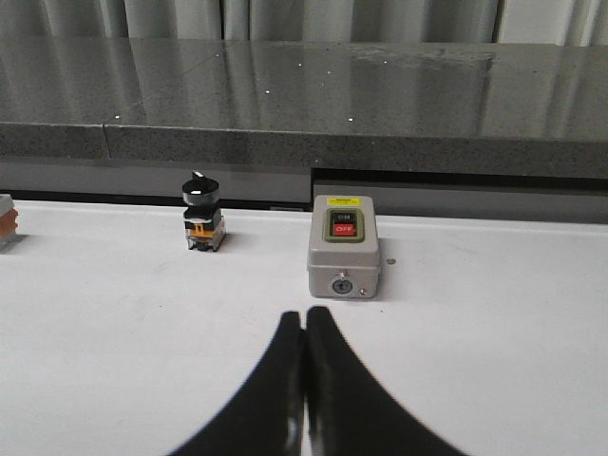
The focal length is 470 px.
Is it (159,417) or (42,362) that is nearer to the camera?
(159,417)

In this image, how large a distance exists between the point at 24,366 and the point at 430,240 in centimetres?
36.7

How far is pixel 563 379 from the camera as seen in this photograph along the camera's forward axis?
320 millimetres

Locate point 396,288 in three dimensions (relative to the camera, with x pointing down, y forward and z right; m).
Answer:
(0.062, 0.409, 0.083)

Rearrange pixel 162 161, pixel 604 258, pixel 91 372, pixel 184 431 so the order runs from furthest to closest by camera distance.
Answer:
1. pixel 162 161
2. pixel 604 258
3. pixel 91 372
4. pixel 184 431

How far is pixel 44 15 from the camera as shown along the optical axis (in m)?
1.106

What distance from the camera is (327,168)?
0.513 meters

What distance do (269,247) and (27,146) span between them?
0.964 ft

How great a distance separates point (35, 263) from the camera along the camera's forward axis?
1.454 feet

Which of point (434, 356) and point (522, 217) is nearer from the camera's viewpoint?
point (434, 356)

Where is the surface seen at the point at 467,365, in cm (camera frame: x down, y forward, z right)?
(10.4, 33.2, 11.8)

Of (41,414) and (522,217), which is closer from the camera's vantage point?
(41,414)

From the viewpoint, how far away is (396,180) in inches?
20.37

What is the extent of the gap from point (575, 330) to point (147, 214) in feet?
1.402

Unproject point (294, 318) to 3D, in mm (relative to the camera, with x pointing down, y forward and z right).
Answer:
(24, 108, -1)

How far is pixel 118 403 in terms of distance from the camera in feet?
1.002

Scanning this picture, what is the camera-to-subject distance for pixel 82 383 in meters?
0.320

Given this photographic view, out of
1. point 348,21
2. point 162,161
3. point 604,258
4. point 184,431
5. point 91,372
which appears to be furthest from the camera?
point 348,21

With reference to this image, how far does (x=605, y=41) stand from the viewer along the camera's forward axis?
97.8 centimetres

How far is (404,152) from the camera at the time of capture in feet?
1.561

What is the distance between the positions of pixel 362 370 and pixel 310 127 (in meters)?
0.431

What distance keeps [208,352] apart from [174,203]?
0.820 ft

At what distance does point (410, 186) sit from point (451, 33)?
2.243 feet
